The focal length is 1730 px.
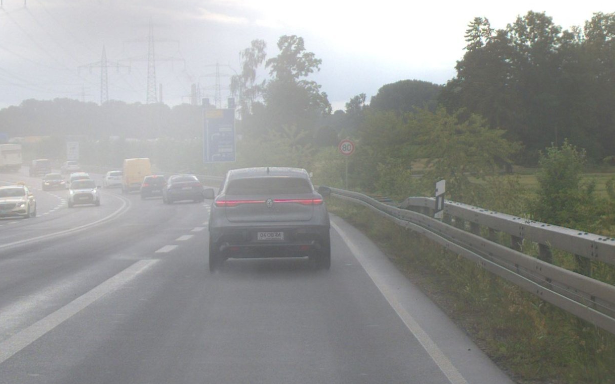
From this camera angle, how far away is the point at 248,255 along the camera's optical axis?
23627mm

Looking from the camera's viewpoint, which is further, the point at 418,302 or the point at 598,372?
the point at 418,302

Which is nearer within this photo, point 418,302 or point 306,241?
point 418,302

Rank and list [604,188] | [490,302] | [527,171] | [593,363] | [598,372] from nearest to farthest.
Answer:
[598,372]
[593,363]
[490,302]
[604,188]
[527,171]

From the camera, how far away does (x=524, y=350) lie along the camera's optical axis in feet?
45.9

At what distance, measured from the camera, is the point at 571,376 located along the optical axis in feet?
40.8

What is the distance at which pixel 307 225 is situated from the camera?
23.7 meters

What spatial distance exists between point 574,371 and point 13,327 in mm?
5896

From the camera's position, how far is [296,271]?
24.3 m

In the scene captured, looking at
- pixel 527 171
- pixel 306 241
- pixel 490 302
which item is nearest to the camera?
pixel 490 302

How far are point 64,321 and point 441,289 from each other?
5.64 m

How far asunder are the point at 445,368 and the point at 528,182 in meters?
61.0

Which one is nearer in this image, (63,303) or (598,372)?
(598,372)

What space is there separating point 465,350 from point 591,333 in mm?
1134

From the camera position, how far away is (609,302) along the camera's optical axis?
39.1ft

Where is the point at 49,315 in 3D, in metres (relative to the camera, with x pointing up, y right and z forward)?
(-1.25, -2.63, 17.59)

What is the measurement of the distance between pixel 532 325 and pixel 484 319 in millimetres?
1451

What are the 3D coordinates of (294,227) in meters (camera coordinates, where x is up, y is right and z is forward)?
(-0.49, -0.18, 23.63)

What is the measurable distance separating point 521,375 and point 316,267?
11224 millimetres

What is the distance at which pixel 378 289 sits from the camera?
2058cm

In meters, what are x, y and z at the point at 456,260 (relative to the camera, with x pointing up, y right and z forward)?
(-0.96, 2.10, 24.33)

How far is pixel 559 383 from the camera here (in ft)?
39.9

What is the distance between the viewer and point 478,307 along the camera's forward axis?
17863mm
